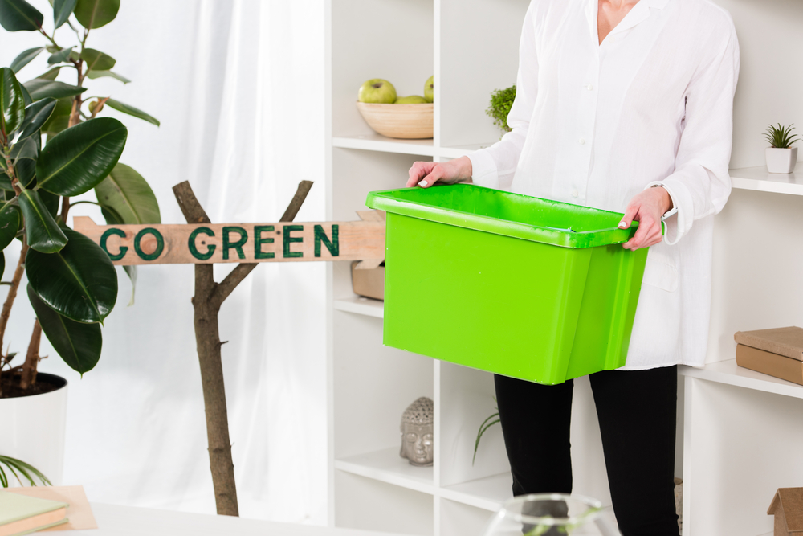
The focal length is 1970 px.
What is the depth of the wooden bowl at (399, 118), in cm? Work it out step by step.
Opposite edges: (357, 109), (433, 110)
Physical span ~ 15.4 cm
Span in the image = sqrt((433 - 357)**2 + (110 - 109)**2) = 76 px
Distance from the camera = focal length * physical span / span in the image = 1970 * 15.4 / 76 = 399.2 cm
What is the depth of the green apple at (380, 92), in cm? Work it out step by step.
Opposite edges: (357, 93), (396, 94)
Physical span ~ 7.9 cm
Span in the image = sqrt((396 - 357)**2 + (94 - 93)**2) = 39 px
Distance from the camera = focal length * physical span / span in the image = 1970 * 7.9 / 39 = 399.1 cm
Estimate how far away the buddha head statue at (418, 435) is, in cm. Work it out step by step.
Opposite edges: (419, 397), (419, 466)
Physical span ~ 14.5 cm
Span in the image = 466 - 397 = 69 px
Distance from the camera = focal length * physical span / span in the image = 1970 * 14.5 / 69 = 414.0 cm
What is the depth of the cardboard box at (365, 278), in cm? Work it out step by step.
Opposite edges: (362, 260), (362, 296)
Physical span ~ 7.4 cm
Span in the image = 296 - 260 = 36 px
Distance from the camera = focal length * physical span / span in the image = 1970 * 7.4 / 36 = 404.9 cm
